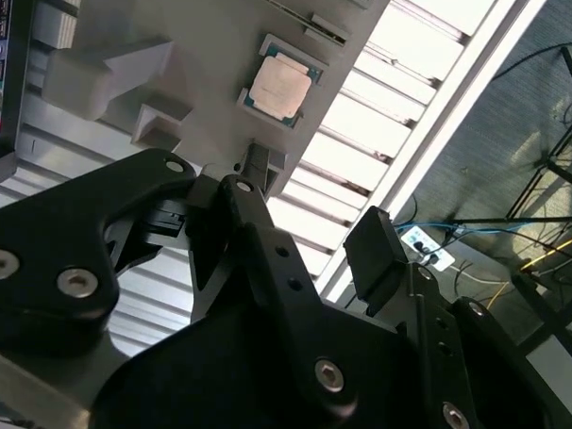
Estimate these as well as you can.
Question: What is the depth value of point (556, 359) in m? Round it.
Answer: 1.5 meters from the camera.

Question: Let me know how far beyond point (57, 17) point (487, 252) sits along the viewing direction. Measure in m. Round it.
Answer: 1.1 meters, approximately.

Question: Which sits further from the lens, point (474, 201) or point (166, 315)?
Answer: Probably point (474, 201).

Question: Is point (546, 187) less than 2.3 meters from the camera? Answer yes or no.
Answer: yes

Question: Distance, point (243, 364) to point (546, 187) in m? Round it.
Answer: Close to 1.5 meters.

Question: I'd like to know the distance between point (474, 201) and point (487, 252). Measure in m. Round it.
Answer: ~0.2 meters

